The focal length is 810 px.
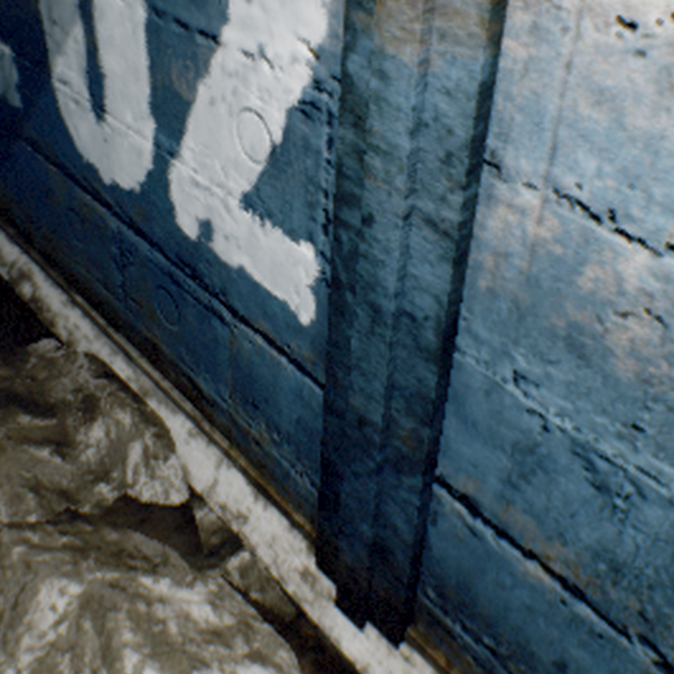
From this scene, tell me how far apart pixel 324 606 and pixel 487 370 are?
892 millimetres

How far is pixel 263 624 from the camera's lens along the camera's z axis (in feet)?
6.62

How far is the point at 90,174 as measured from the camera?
2192 millimetres

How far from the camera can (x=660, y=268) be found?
1028 millimetres

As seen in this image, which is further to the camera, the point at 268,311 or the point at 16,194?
the point at 16,194

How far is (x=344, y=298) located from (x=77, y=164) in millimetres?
1146

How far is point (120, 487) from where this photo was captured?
228 cm

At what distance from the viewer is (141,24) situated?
1670 mm

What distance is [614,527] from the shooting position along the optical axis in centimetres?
129

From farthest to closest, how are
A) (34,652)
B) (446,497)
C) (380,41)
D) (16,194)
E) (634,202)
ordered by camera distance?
(16,194) → (34,652) → (446,497) → (380,41) → (634,202)

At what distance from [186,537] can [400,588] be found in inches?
26.0

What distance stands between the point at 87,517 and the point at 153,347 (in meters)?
0.47

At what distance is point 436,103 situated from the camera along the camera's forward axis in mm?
1114

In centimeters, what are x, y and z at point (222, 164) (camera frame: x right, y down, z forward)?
(-24, -37, 166)

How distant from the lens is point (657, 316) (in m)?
1.06

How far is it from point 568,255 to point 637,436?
263 mm

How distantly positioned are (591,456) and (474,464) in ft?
0.83

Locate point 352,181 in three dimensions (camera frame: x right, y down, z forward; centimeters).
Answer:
(2, -26, 132)

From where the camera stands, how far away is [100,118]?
2004mm

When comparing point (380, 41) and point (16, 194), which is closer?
point (380, 41)

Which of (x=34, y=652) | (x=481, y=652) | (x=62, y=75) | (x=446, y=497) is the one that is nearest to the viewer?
(x=446, y=497)

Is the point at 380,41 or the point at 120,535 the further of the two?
the point at 120,535

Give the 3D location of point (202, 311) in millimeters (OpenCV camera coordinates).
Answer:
(-337, -74, 2011)
